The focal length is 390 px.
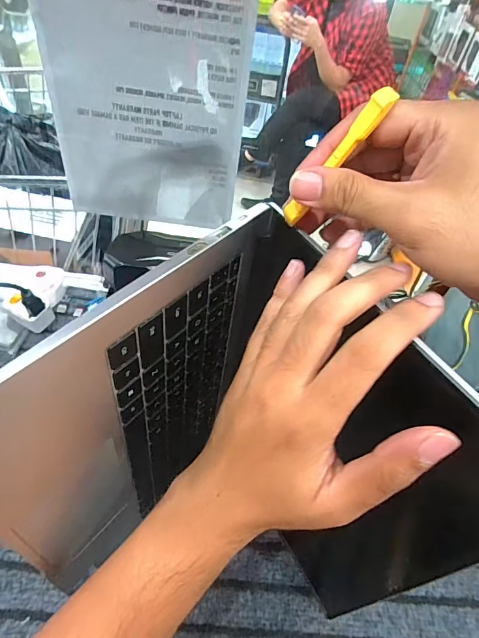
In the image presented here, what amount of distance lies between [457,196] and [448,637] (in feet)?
1.386

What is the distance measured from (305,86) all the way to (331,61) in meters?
0.277

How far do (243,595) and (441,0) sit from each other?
2.533 meters

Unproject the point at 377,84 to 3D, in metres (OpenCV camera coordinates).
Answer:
(0.672, -1.142, 1.892)

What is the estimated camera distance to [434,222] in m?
0.171

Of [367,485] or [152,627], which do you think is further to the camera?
[152,627]

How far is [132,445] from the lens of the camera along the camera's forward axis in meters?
0.274

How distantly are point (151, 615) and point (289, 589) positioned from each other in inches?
8.56

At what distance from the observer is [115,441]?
0.242 metres

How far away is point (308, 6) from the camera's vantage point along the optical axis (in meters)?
1.851

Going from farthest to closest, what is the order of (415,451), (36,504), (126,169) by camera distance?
(126,169) → (36,504) → (415,451)

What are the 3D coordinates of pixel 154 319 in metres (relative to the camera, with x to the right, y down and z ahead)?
(-0.044, 0.000, 0.205)

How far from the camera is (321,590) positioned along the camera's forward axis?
38.7cm

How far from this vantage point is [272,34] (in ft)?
7.781

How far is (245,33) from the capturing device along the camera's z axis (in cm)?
37.8

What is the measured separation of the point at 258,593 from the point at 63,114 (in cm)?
54.7

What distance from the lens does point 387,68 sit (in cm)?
187.3

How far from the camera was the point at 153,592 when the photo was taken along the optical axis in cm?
21.4

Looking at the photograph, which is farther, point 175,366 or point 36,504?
point 175,366

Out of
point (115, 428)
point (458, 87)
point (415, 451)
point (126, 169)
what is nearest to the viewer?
point (415, 451)

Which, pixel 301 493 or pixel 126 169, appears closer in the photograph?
pixel 301 493

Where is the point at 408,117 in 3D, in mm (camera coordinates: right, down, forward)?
(79, -94, 181)

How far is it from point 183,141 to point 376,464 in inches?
16.45
